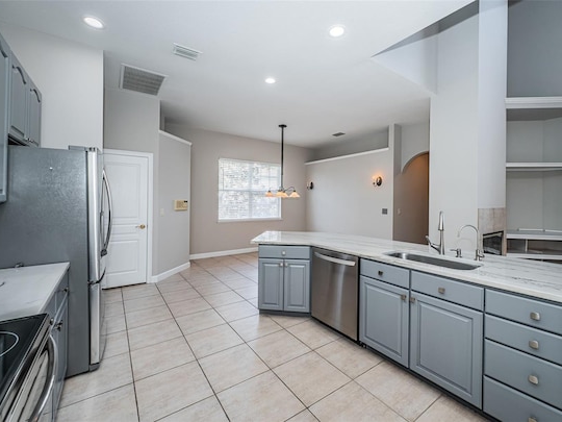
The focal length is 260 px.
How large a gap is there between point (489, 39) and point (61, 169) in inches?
188

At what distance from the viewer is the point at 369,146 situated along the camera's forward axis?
6.49 metres

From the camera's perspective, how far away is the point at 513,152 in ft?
12.9

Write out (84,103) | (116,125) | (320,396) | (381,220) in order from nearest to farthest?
(320,396)
(84,103)
(116,125)
(381,220)

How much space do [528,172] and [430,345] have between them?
3746 millimetres

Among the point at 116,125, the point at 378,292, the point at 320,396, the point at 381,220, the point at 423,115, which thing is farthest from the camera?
the point at 381,220

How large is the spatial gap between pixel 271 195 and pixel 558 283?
3980 mm

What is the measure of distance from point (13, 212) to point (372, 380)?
2900 millimetres

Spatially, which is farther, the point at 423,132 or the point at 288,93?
the point at 423,132

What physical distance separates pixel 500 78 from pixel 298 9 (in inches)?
116

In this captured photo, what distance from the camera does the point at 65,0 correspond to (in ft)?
7.15

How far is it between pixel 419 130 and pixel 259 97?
11.3 feet

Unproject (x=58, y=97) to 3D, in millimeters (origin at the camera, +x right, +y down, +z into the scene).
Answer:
(-2286, -1170, 2710)

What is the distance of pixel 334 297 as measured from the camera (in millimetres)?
2650

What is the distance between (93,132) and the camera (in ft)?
9.36

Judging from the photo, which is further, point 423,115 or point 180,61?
point 423,115

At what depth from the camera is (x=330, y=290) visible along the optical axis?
270 cm

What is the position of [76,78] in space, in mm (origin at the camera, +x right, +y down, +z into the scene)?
(-2172, -1407, 2793)

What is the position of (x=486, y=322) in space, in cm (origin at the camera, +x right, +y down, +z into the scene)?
(129, 70, 157)

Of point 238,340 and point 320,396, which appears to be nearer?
point 320,396

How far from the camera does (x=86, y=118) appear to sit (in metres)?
2.82

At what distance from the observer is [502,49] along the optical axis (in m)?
3.38

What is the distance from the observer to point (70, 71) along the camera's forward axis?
2766 mm
